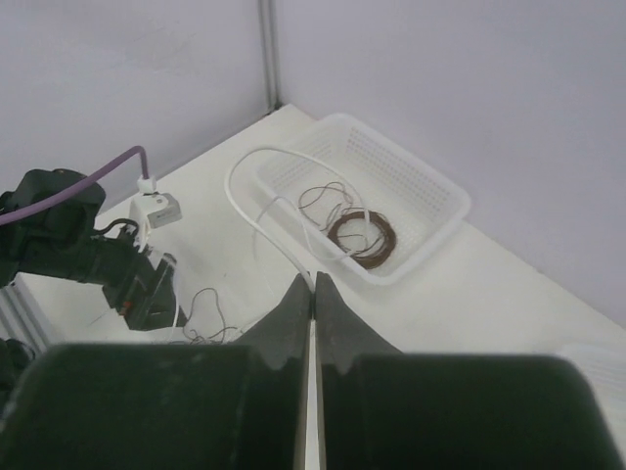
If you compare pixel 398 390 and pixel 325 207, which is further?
pixel 325 207

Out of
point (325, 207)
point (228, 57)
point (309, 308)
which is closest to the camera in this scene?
point (309, 308)

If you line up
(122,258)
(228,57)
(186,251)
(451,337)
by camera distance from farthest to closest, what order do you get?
(228,57), (186,251), (451,337), (122,258)

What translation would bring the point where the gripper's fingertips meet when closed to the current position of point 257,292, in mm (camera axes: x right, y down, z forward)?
(-99, 76, 533)

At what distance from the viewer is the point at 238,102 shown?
3.083 feet

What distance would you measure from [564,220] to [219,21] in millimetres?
749

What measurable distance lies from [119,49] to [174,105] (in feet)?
0.522

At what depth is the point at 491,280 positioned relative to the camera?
70.2 centimetres

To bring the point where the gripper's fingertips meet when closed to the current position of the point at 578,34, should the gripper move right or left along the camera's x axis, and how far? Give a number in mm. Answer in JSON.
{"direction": "right", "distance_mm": 324}

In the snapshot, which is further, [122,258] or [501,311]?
[501,311]

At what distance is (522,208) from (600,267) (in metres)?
0.152

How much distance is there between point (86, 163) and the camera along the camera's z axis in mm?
755

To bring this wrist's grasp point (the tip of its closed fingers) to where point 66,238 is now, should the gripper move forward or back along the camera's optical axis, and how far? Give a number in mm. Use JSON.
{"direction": "forward", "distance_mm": 247}

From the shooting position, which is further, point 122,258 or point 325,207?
point 325,207

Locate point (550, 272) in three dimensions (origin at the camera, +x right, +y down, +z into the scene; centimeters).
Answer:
(43.6, 6.1, 69.9)

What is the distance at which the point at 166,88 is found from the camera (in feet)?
2.563

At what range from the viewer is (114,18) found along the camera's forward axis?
25.15 inches

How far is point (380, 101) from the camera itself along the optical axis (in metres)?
0.754

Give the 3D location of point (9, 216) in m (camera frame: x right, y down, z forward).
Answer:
(-0.276, -0.021, 0.341)

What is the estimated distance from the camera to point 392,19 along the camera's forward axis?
62.9 centimetres

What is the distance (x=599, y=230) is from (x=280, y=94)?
761 millimetres

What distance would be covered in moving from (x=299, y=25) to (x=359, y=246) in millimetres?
478

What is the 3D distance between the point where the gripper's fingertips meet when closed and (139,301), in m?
0.372

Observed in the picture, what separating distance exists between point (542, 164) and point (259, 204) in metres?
0.515

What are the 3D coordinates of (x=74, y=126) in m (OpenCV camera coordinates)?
(-0.441, -0.208, 0.697)

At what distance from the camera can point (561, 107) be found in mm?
520

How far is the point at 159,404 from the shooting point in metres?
0.030
